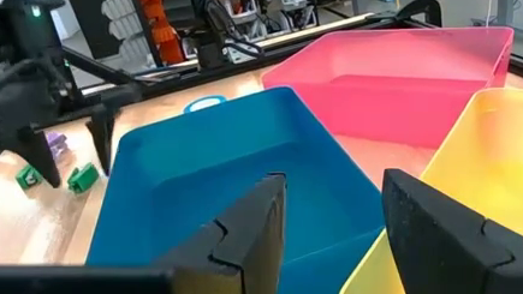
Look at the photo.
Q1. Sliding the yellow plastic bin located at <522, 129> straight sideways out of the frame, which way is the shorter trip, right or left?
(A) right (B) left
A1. A

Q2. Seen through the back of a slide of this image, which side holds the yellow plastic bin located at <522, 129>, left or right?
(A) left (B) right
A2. A

